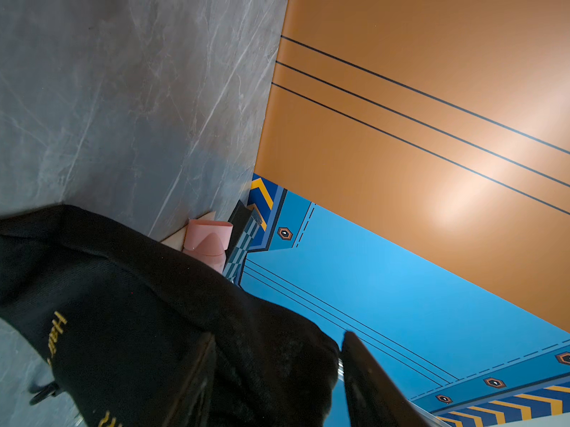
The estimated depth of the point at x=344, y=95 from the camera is 42.4 cm.
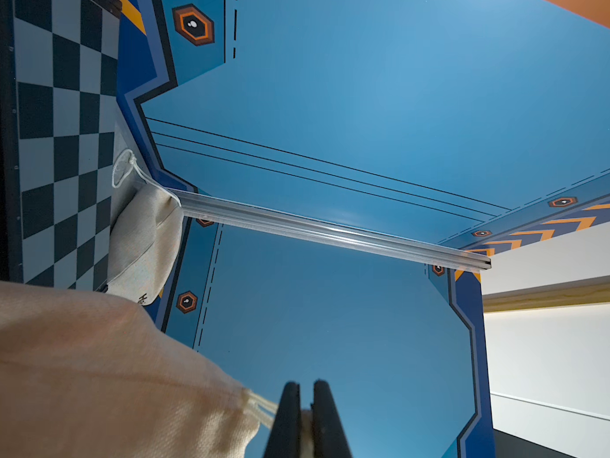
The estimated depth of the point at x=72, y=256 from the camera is 30.1 cm.
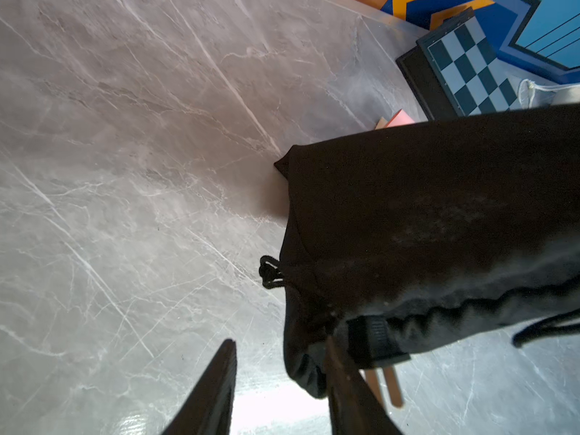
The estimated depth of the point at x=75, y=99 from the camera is 21.3 cm.
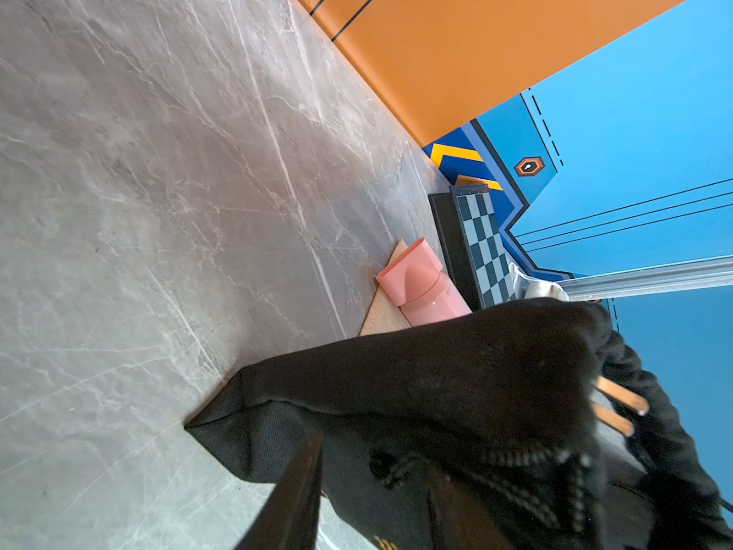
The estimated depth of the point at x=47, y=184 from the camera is 17.0 cm.
